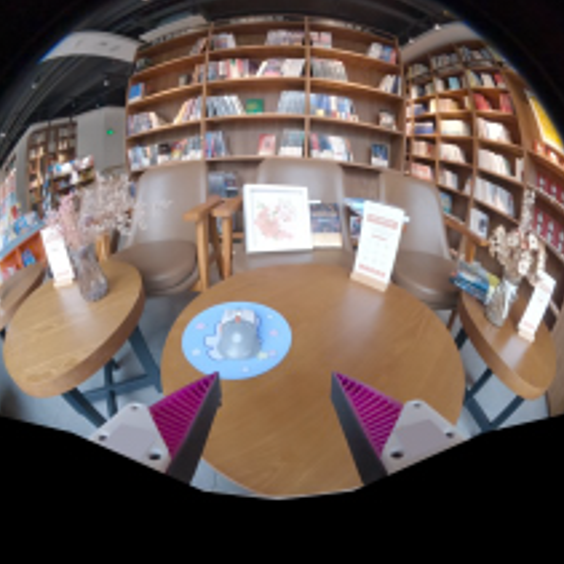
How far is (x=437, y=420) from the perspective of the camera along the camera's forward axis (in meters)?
0.07

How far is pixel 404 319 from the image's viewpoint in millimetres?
478

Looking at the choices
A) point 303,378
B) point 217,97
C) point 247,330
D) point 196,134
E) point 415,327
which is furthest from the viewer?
point 196,134

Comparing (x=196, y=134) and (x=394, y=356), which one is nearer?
(x=394, y=356)

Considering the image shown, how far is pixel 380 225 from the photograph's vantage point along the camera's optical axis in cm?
52.7

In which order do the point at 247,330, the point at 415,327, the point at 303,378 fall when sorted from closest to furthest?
1. the point at 303,378
2. the point at 247,330
3. the point at 415,327

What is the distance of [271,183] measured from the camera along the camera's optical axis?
108.3 cm

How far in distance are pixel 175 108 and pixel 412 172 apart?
327.1 centimetres

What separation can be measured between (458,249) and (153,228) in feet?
9.94

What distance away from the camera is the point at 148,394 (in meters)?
0.71

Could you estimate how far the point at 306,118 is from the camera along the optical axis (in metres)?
1.54

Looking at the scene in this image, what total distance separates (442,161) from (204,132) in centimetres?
281.0

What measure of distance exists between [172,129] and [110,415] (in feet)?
7.51

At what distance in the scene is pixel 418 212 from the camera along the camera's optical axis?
1.10 m

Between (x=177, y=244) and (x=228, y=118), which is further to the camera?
(x=228, y=118)

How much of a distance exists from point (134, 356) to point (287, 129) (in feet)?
6.25

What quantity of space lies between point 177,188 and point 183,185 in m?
0.03

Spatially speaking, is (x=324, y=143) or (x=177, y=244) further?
(x=324, y=143)

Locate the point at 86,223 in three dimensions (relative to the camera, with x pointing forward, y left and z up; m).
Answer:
(0.367, 0.432, 0.135)

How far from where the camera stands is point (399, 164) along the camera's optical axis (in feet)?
5.63

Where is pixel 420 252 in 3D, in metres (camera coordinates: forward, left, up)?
(1.103, -0.754, 0.164)

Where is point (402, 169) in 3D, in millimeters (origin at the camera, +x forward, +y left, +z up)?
(1696, -1066, 999)

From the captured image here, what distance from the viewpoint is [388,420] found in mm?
86
